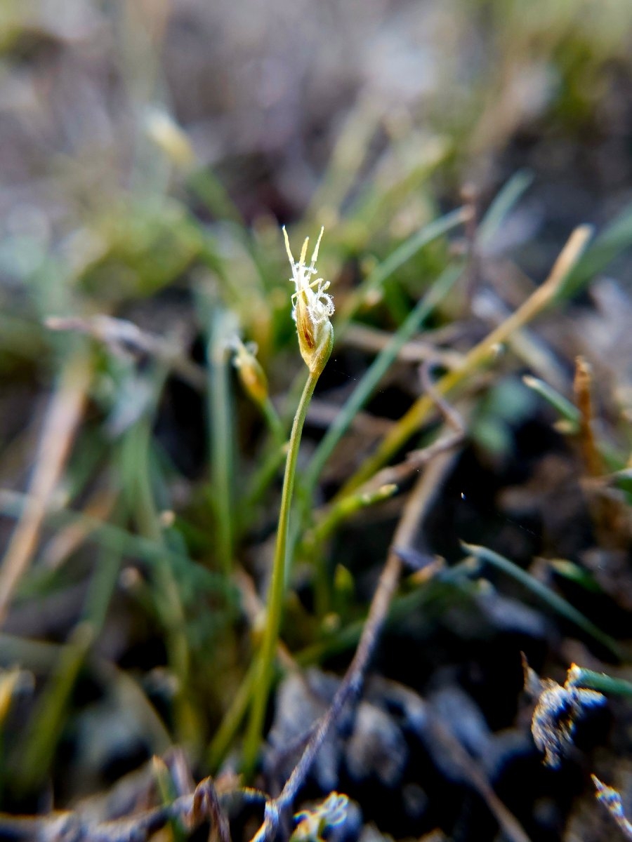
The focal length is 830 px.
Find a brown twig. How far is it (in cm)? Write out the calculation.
Location: (133, 342)
Edges: (52, 316), (206, 375)
Apparent size = sqrt((206 - 52)^2 + (375 - 316)^2) = 165 px
Actual size ≈ 1.3 cm
Distance = focal length * actual size / apparent size = 830 * 1.3 / 165 = 6.5 cm
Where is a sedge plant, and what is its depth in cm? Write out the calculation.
Location: (315, 362)
Edges: (248, 774), (319, 236)
Apparent size = sqrt((319 - 248)^2 + (774 - 236)^2) = 543 px
Actual size ≈ 2.6 cm
Distance = focal length * actual size / apparent size = 830 * 2.6 / 543 = 4.0 cm
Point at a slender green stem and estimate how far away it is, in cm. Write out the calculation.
Location: (277, 584)
Edges: (247, 775), (328, 354)
Apparent size = sqrt((328 - 247)^2 + (775 - 354)^2) = 429 px
Actual size ≈ 2.4 cm
Distance = focal length * actual size / apparent size = 830 * 2.4 / 429 = 4.6 cm
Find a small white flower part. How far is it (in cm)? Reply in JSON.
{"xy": [310, 303], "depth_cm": 3.6}
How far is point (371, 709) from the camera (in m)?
0.05
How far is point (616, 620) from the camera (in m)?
0.05
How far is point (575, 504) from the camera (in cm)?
5.8
